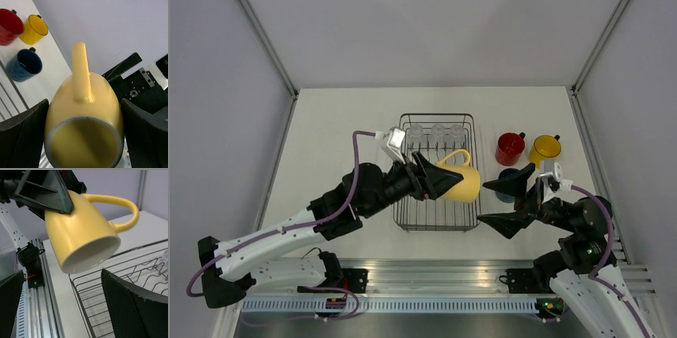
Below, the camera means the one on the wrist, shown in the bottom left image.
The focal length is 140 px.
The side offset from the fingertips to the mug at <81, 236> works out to 2.0cm right.
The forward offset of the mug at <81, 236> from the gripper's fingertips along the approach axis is 2.2cm.
